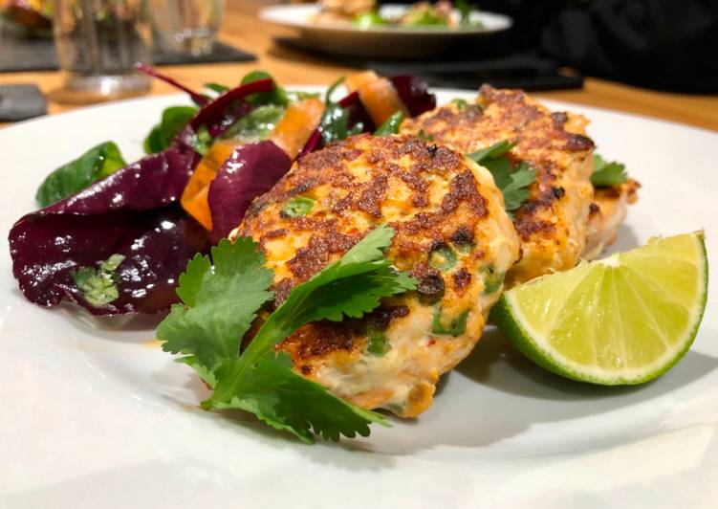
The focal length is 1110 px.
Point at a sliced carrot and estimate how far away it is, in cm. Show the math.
Pixel: (204, 182)
Edges: (192, 216), (223, 140)
Size in pixels = √((223 − 192)² + (216 − 140)²) = 82 px
True size ≈ 2.6 cm
Depth = focal length × true size ÷ size in pixels = 1110 × 2.6 ÷ 82 = 35.2 cm
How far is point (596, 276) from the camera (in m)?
0.275
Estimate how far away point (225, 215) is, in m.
0.325
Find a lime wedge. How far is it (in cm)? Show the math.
Pixel: (612, 312)
Edges: (511, 341), (706, 287)
Size in pixels = √((706 − 511)² + (341 − 287)²) = 202 px
True size ≈ 5.0 cm
Depth = focal length × true size ÷ size in pixels = 1110 × 5.0 ÷ 202 = 27.5 cm
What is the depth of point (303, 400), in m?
0.238
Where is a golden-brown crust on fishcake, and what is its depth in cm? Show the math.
Pixel: (421, 229)
Edges: (380, 137), (396, 412)
Size in pixels = √((396 − 380)² + (412 − 137)²) = 275 px
True size ≈ 6.6 cm
Depth = focal length × true size ÷ size in pixels = 1110 × 6.6 ÷ 275 = 26.6 cm
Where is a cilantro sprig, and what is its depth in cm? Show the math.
Pixel: (260, 362)
Edges: (166, 350), (415, 287)
Size in pixels = √((415 − 166)² + (350 − 287)²) = 257 px
True size ≈ 5.7 cm
Depth = focal length × true size ÷ size in pixels = 1110 × 5.7 ÷ 257 = 24.6 cm
